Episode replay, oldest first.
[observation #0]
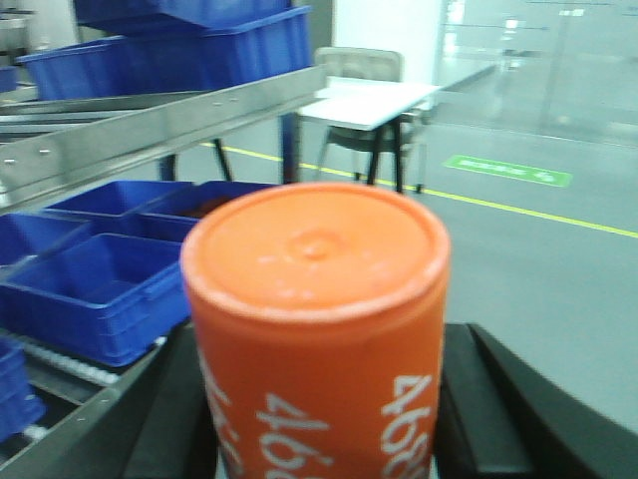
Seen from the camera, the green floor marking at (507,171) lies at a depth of 420.7 cm.
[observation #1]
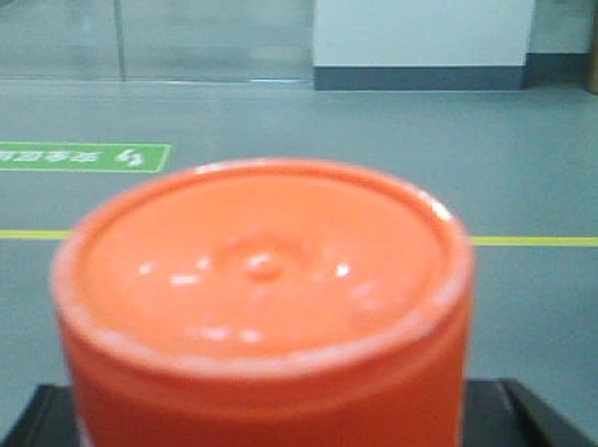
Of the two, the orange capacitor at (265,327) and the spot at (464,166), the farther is the spot at (464,166).
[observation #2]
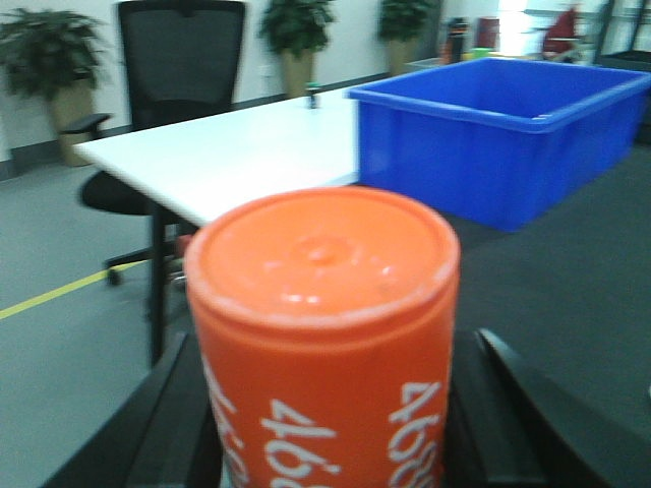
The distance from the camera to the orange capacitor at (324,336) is 6.7 cm.
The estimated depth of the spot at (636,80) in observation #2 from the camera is 84.8 cm.
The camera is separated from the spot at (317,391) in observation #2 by 7.1 cm.
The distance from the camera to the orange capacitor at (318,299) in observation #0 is 7.2 cm.
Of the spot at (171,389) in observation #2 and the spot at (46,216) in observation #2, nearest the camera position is the spot at (171,389) in observation #2.
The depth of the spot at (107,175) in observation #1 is 271.0 cm.
